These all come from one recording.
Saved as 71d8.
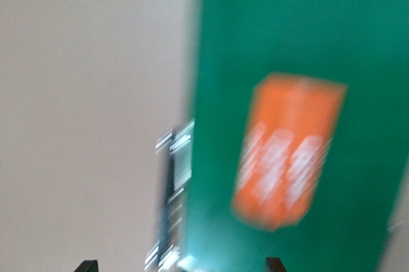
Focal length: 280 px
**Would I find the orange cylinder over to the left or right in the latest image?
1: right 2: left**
1

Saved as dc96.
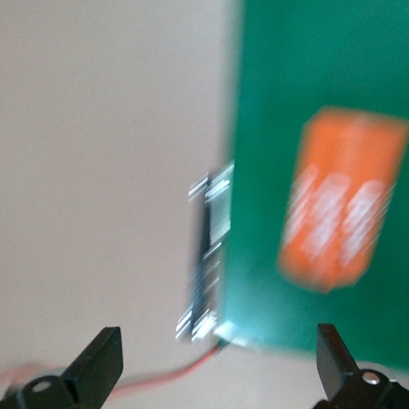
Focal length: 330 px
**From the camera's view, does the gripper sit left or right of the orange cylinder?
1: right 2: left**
2

